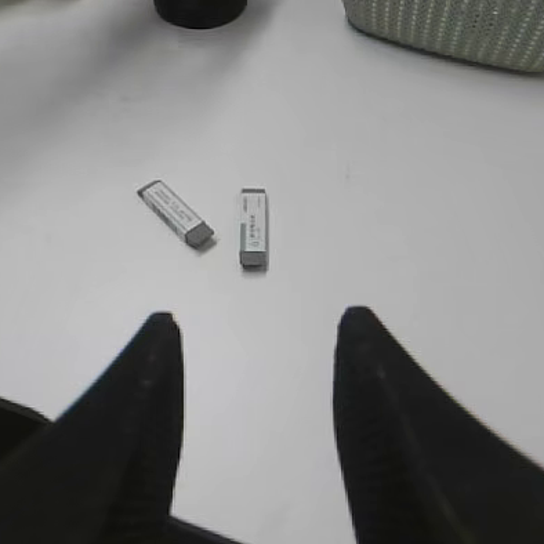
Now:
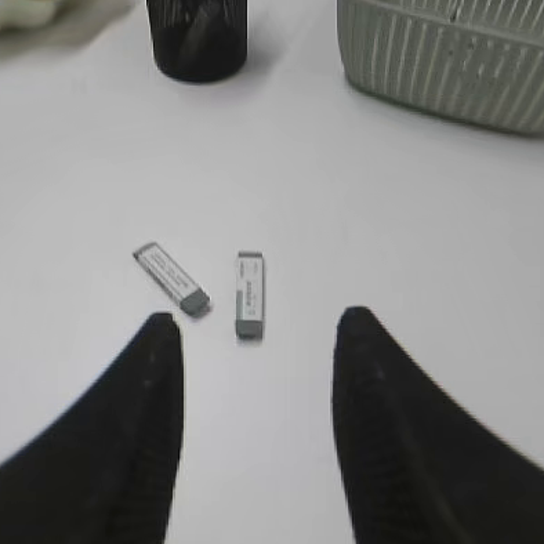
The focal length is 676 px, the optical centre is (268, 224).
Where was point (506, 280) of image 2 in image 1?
[507, 213]
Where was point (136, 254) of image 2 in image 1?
[140, 191]
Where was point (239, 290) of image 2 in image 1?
[243, 223]
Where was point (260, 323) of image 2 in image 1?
[264, 254]
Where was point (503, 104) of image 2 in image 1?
[504, 41]
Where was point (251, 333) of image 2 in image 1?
[256, 263]
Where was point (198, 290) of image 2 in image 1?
[201, 224]
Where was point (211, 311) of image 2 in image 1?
[216, 244]
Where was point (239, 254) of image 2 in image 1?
[242, 190]
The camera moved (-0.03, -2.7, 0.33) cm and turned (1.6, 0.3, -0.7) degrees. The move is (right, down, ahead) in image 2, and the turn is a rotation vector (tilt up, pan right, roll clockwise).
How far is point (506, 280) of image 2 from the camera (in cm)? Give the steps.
Same point in image 1: (507, 213)
Lens distortion: small
With the camera's turn undone = (507, 213) rotated by (-1.6, -0.3, 0.7) degrees = (503, 235)
Shift in y = 235 - 280 = -45 px
Pixels from centre = 235 - 224 = 11 px
Depth = (focal length * move down - pixels from centre * move ahead) / shift = (676 * (-2.7) - 11 * 0.33) / (-45) = (-1825.2 - 3.63) / (-45) = -1828.83 / (-45) = 40.6 cm
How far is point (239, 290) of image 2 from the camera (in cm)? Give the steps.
Same point in image 1: (243, 223)
Lens distortion: small
With the camera's turn undone = (243, 223) rotated by (-1.6, -0.3, 0.7) degrees = (239, 242)
Shift in y = 242 - 290 = -48 px
Pixels from centre = 242 - 224 = 18 px
Depth = (focal length * move down - pixels from centre * move ahead) / shift = (676 * (-2.7) - 18 * 0.33) / (-48) = (-1825.2 - 5.94) / (-48) = -1831.14 / (-48) = 38.1 cm
